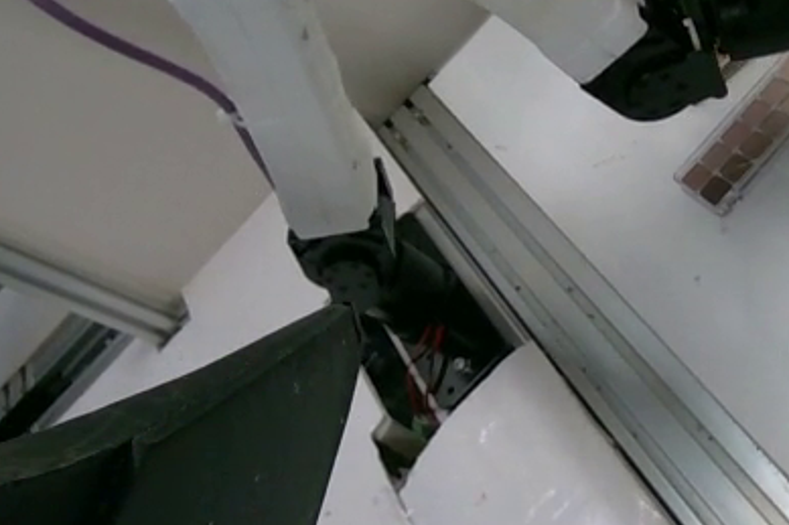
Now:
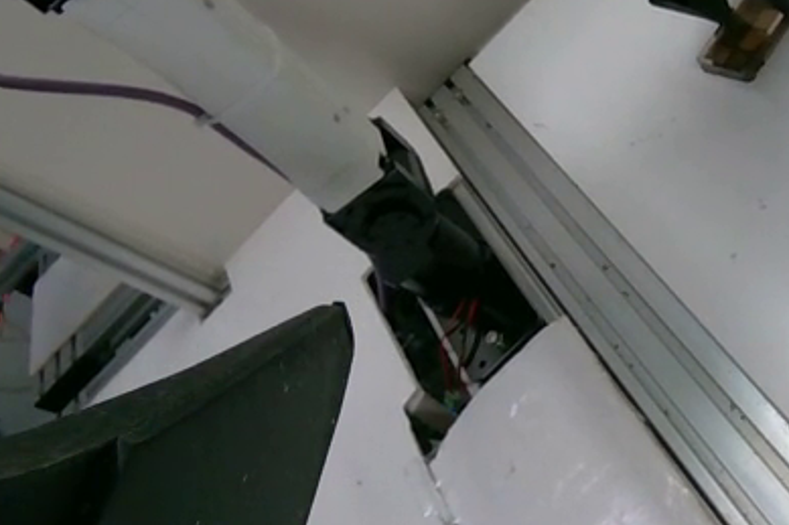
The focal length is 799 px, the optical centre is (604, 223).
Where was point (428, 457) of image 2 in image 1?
[398, 485]
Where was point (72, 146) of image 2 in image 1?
[19, 177]
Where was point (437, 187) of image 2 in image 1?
[400, 210]
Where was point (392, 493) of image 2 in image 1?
[362, 523]
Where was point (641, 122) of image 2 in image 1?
[603, 144]
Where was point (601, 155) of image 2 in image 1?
[563, 177]
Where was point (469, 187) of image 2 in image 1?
[432, 210]
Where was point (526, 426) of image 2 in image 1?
[496, 452]
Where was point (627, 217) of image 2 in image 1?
[591, 240]
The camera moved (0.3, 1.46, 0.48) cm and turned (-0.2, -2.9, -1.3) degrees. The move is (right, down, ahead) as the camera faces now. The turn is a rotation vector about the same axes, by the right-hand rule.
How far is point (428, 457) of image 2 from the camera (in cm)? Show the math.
In image 1: (398, 485)
Lens distortion: small
With the camera's turn undone = (398, 485) rotated by (0.2, 2.9, 1.3) degrees = (435, 475)
Disparity in y = 475 - 457 = 18 px
Pixels from centre = 475 - 223 = 252 px
Depth = (focal length * move down - pixels from centre * move ahead) / disparity = (799 * 1.46 - 252 * 0.48) / 18 = (1166.54 - 120.96) / 18 = 1045.58 / 18 = 58.1 cm
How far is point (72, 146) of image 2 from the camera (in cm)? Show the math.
In image 1: (19, 177)
Lens distortion: too large to triangulate
Depth ≈ 71.8 cm
